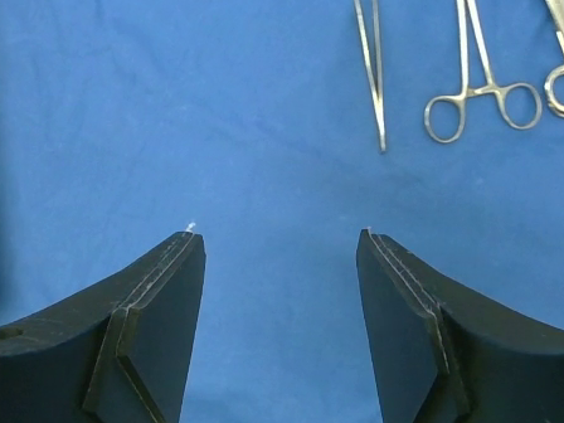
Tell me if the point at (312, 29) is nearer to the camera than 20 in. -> yes
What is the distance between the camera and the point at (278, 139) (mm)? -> about 300 mm
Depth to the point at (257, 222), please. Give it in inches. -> about 12.1 in
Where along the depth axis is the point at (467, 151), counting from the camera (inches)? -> about 11.8 in
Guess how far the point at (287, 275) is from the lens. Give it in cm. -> about 31.1 cm
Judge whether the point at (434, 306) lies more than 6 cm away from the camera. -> yes
